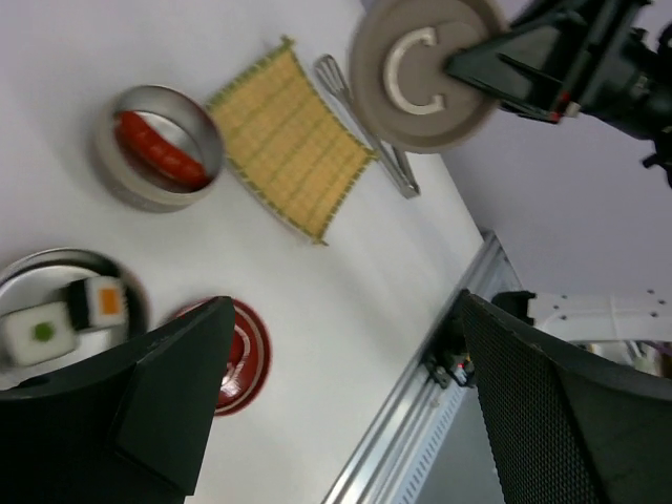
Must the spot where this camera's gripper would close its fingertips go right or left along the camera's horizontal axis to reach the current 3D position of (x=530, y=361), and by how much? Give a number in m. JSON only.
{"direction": "right", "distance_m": 0.042}

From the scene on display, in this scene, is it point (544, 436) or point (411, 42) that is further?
point (411, 42)

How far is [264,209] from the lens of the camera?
499 millimetres

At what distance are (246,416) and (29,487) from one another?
15.30 inches

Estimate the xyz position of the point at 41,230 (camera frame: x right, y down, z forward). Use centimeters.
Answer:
(-24.8, -1.8, 33.5)

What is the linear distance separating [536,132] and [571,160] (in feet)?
0.274

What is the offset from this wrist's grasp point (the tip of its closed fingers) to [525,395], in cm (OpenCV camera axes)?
(4.2, 1.4, -5.5)

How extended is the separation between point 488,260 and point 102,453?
873 millimetres

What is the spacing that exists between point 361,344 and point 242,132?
315 millimetres

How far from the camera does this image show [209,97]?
18.89 inches

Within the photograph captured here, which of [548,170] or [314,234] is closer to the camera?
[314,234]

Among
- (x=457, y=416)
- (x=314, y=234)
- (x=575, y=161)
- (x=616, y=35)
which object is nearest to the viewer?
(x=616, y=35)

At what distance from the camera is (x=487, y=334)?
0.396 ft

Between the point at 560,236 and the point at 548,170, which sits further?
the point at 560,236

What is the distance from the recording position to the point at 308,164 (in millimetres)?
563

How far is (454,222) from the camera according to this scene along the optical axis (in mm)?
814

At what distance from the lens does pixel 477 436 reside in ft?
2.274

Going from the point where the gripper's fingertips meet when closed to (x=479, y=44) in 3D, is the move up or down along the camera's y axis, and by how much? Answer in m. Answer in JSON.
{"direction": "up", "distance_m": 0.161}

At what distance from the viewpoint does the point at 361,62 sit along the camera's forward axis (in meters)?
0.274

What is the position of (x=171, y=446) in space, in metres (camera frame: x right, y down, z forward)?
(-0.041, 0.047, 0.099)

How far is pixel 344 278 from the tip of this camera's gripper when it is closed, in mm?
417

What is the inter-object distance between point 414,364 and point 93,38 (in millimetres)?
570

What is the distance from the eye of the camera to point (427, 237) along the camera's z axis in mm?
736

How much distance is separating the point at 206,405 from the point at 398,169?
2.036ft

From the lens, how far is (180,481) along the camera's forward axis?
0.103 metres

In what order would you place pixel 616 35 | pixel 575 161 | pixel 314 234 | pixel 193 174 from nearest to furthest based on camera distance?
pixel 616 35
pixel 193 174
pixel 314 234
pixel 575 161

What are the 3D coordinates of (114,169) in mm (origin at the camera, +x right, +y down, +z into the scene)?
(-193, -71, 347)
